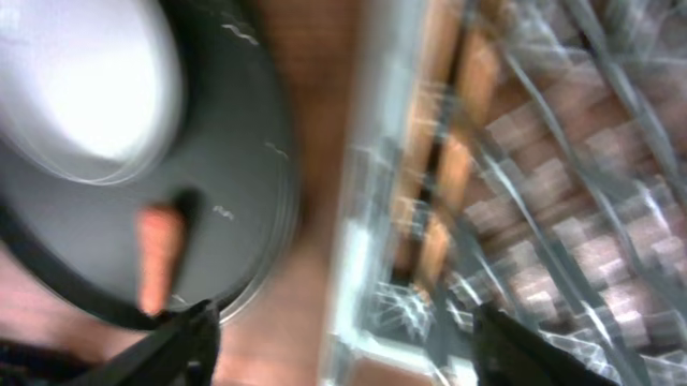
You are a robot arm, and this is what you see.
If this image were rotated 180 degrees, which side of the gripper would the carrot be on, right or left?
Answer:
Right
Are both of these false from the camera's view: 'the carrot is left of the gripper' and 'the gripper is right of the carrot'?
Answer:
No
